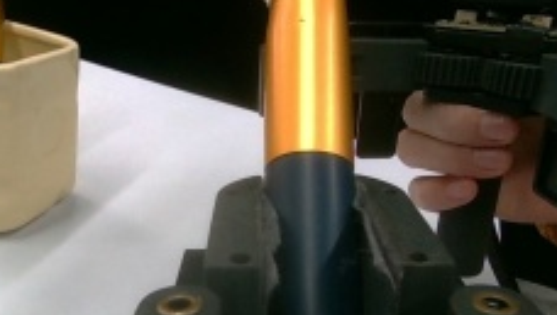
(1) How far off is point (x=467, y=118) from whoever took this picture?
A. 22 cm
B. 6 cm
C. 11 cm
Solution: A.
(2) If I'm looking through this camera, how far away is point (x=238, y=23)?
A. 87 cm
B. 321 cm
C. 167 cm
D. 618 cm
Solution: A.
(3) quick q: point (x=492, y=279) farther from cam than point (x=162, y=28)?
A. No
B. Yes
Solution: A.
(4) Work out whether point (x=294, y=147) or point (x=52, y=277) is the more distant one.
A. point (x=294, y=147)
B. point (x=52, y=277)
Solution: B.
